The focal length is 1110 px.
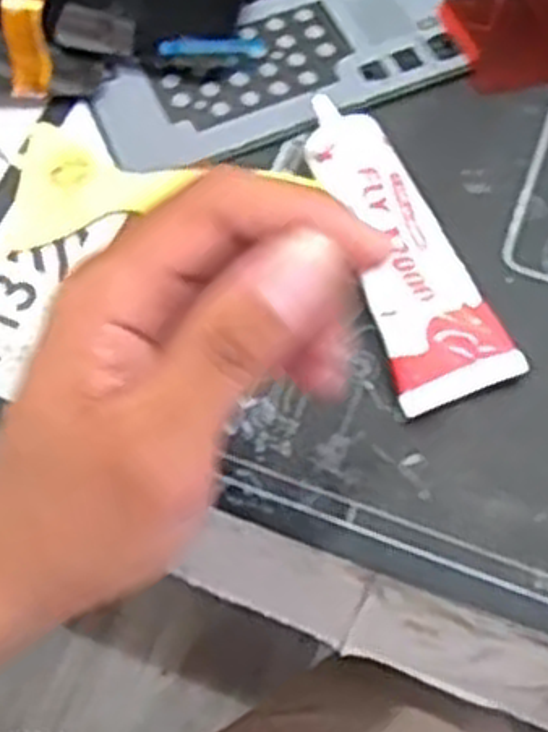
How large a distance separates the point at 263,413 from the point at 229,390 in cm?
11.9

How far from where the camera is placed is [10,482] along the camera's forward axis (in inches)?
11.71

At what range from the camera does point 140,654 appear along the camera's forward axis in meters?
1.13

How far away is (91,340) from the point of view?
0.929ft

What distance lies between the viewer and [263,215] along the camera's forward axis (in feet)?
0.92

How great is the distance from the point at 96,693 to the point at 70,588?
0.87 meters

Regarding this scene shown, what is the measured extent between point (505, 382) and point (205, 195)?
16.3 centimetres

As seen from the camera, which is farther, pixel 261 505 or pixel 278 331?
pixel 261 505

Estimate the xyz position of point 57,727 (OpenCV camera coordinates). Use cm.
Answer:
(-20.8, 34.6, 111.2)

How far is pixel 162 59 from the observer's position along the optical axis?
17.87 inches

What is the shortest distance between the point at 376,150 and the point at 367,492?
128mm

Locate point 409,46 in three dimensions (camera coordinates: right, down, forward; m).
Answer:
(0.057, -0.136, 0.460)

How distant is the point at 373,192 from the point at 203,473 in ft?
0.55

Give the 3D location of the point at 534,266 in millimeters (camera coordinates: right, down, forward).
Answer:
(99, -38, 419)

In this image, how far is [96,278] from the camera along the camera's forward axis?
11.24 inches

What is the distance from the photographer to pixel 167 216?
0.28m

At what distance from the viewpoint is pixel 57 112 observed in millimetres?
446

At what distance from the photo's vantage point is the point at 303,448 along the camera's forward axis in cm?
38.7

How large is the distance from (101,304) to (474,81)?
0.24m
